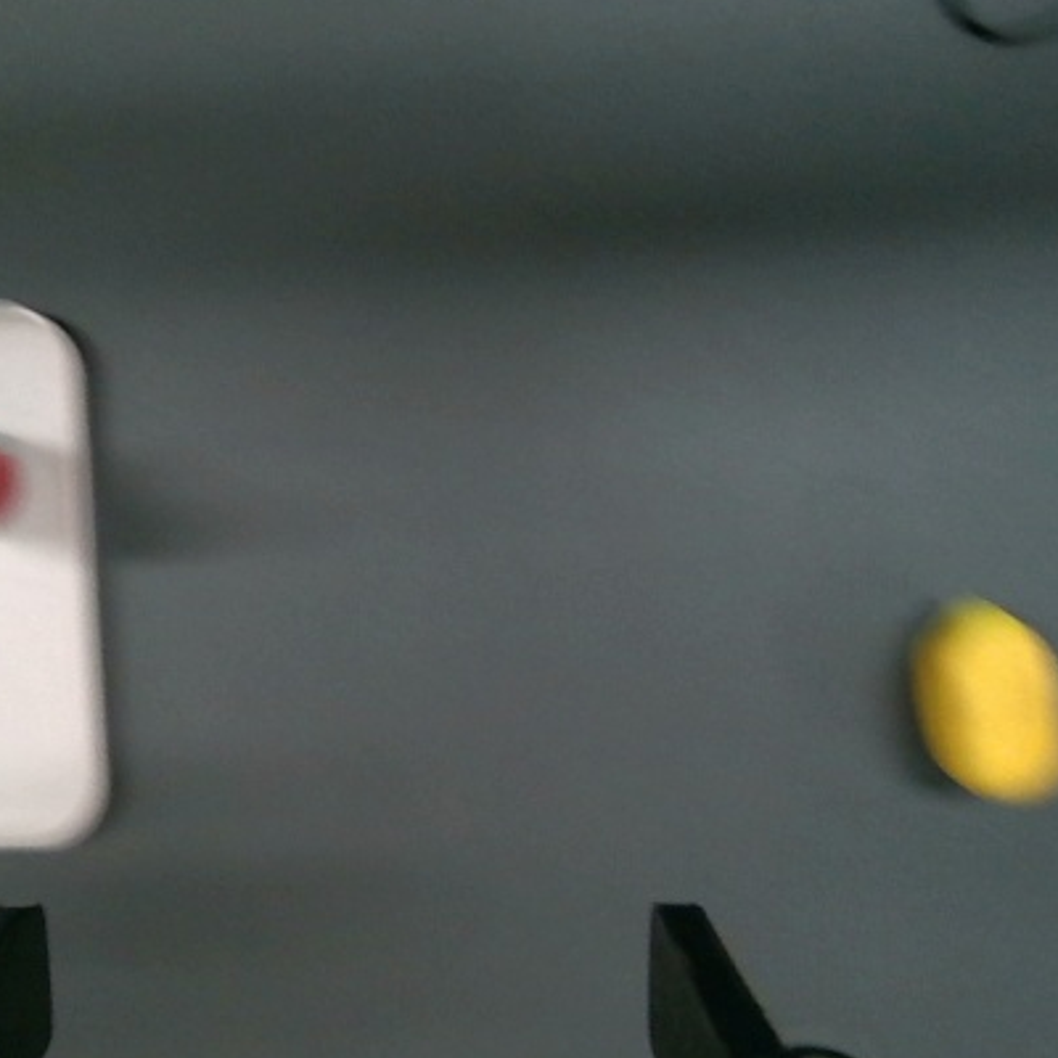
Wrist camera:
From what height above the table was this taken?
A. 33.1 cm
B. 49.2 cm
B
